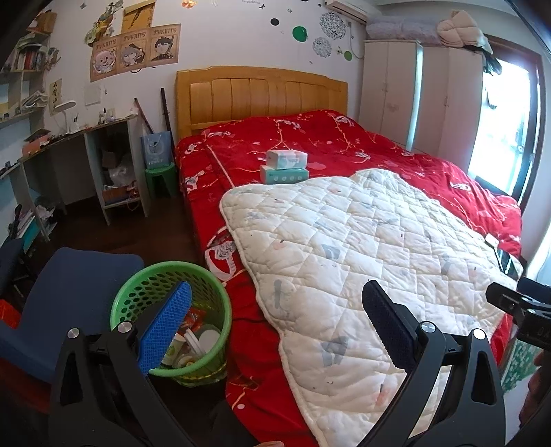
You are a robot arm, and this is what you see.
the spot at pixel column 355, row 124 vs the spot at pixel column 184, row 111 nearer: The spot at pixel column 184, row 111.
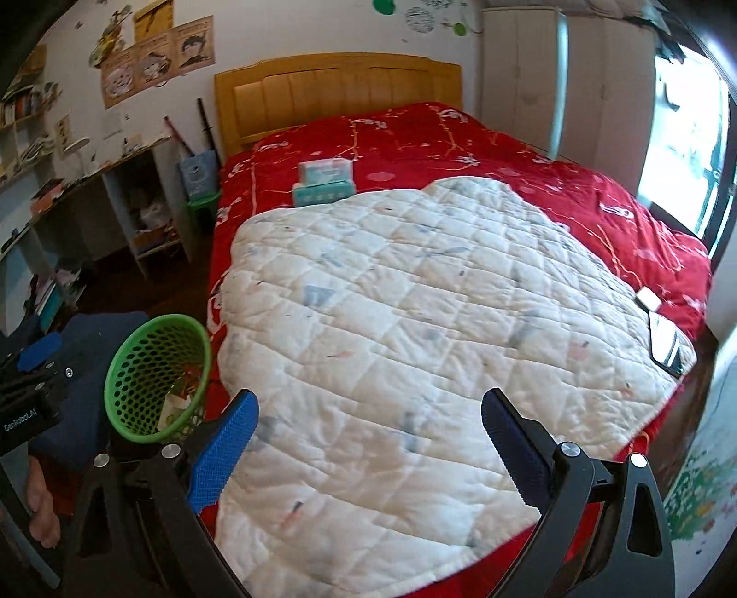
the spot at pixel column 249, row 287 vs the spot at pixel column 301, row 141 nearer: The spot at pixel column 249, row 287.
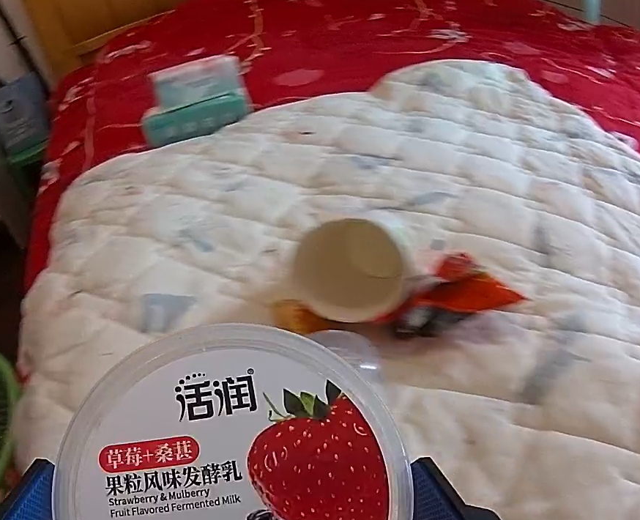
the spot at pixel column 228, row 39 vs the spot at pixel column 93, row 29 nearer: The spot at pixel column 228, row 39.
